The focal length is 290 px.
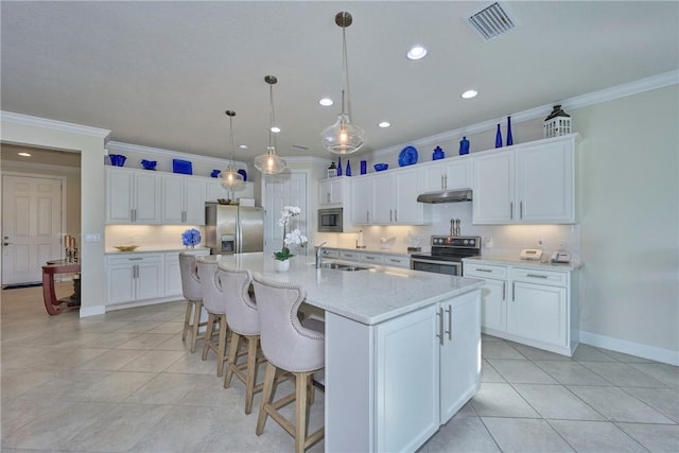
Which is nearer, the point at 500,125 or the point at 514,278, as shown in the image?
the point at 514,278

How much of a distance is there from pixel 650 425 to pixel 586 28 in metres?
2.75

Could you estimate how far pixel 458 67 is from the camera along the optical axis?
2.62 meters

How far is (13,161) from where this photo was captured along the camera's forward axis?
604cm

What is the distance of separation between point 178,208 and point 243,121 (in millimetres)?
2452

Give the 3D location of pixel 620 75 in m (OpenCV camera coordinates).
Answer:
(2.65, -1.42, 2.78)

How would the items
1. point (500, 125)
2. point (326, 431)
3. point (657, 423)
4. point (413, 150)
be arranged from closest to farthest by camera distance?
point (326, 431)
point (657, 423)
point (500, 125)
point (413, 150)

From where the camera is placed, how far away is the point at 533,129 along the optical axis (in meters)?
3.63

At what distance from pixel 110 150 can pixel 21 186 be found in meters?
3.04

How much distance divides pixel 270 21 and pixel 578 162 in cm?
346

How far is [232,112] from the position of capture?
3.65 metres

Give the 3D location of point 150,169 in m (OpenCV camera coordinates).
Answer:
(-3.35, -1.01, 5.19)

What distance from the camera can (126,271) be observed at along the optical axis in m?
4.63

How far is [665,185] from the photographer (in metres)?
2.81

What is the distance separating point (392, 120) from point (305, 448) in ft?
11.9

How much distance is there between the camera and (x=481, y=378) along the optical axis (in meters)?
2.45

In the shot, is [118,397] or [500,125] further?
[500,125]

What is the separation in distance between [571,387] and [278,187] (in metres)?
5.22

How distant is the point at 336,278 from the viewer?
7.38 feet

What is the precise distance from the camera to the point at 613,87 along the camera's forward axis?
9.84ft

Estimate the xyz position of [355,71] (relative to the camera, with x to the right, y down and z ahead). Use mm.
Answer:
(150, -1410, 2674)

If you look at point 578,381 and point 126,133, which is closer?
point 578,381

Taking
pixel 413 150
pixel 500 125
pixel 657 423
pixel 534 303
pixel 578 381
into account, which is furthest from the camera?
pixel 413 150
